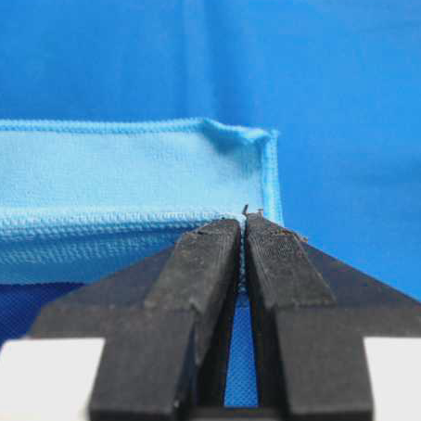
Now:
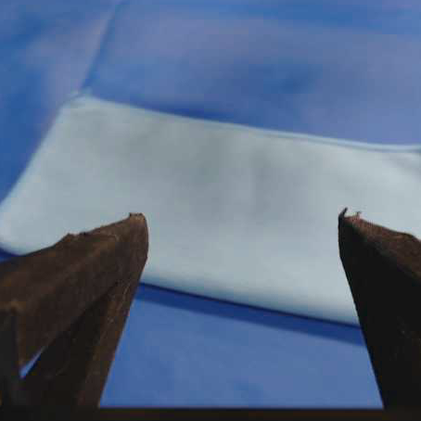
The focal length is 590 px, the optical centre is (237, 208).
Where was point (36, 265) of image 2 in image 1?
on the gripper
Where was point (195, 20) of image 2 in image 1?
out of view
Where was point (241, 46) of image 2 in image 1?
out of view
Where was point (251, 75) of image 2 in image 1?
out of view
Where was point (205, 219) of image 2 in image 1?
out of view
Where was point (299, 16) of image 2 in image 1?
out of view
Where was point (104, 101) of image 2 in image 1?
out of view
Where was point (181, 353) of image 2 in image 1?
out of view
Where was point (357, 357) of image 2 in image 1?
out of view
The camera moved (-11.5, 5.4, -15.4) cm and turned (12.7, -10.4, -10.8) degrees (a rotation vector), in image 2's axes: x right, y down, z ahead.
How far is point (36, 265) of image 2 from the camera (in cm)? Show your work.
Match in image 1: it moves with the camera, so can't triangulate
Depth by eye ~ 9.9 cm
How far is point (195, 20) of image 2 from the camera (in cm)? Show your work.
Match in image 1: out of view, so can't triangulate
Depth by eye ~ 53.4 cm
